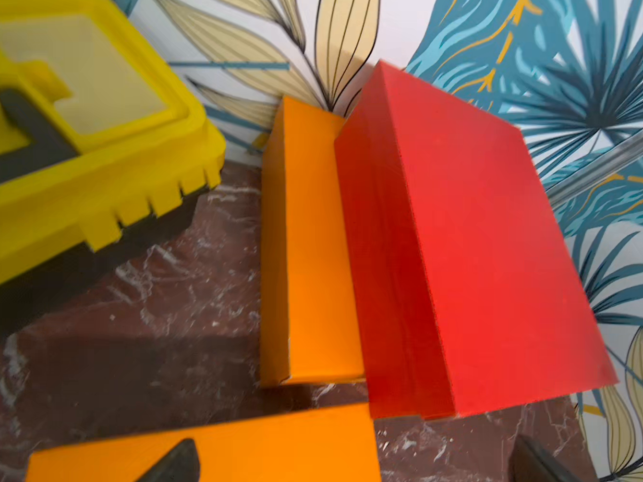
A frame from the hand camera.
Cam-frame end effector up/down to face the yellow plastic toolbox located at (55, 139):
up
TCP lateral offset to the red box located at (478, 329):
right by 103 millimetres
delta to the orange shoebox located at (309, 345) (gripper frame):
left by 44 millimetres; down by 116 millimetres; forward by 185 millimetres
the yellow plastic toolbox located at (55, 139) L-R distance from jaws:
left by 199 millimetres
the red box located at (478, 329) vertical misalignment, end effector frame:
down by 76 millimetres
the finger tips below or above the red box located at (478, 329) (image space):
below
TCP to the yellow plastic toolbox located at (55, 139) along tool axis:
165 millimetres
